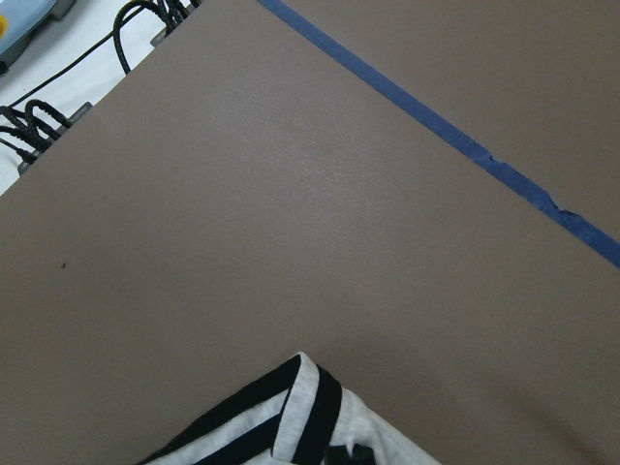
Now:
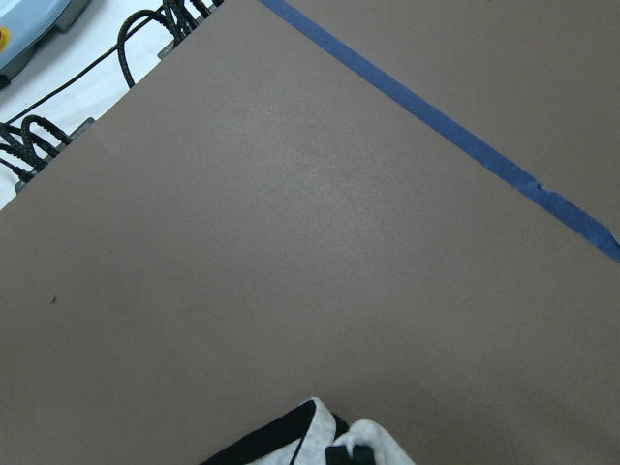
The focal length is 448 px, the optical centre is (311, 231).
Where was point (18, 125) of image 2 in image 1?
[22, 109]
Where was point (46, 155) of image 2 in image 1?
[47, 137]
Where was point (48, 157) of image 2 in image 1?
[50, 139]
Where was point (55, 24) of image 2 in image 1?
[51, 12]
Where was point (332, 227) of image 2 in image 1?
[312, 196]
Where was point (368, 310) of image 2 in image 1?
[342, 267]
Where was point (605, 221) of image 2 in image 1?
[547, 187]
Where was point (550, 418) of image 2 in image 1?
[494, 352]
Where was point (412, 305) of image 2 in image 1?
[380, 262]
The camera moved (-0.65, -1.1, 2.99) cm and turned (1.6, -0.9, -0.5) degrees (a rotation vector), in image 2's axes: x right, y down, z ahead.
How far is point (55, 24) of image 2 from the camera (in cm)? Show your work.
Match in image 1: (51, 12)
Lens distortion: small
With the camera's turn undone = (51, 12) rotated by (-1.6, 0.9, 0.5) degrees = (65, 27)
Parallax in x = 65 - 55 = 10 px
Pixels from centre = 65 - 311 = -246 px
Depth = (focal length × move right - pixels from centre × move ahead) / parallax = (448 × (-0.65) - (-246) × 2.99) / 10 = (-291.2 - (-735.54)) / 10 = 444.34 / 10 = 44.4 cm
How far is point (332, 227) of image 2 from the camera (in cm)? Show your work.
Match in image 1: (312, 196)
Lens distortion: small
With the camera's turn undone = (312, 196) rotated by (-1.6, 0.9, 0.5) degrees = (319, 209)
Parallax in y = 209 - 227 = -18 px
Pixels from centre = 209 - 231 = -22 px
Depth = (focal length × move down - pixels from centre × move ahead) / parallax = (448 × (-1.1) - (-22) × 2.99) / (-18) = (-492.8 - (-65.78)) / (-18) = -427.02 / (-18) = 23.7 cm
